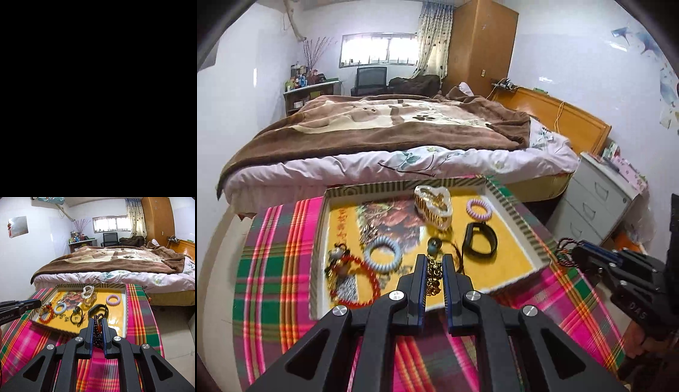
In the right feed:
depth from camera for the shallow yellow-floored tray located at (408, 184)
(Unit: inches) Close to 13.4 in.
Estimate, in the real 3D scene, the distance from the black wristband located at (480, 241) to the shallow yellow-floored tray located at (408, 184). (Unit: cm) Around 16.5 cm, point to point.
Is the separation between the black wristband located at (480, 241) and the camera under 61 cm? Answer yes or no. yes
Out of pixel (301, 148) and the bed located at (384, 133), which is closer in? Going with pixel (301, 148).
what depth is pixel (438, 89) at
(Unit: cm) About 215.9 cm.
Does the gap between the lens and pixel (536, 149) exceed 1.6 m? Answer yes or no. no
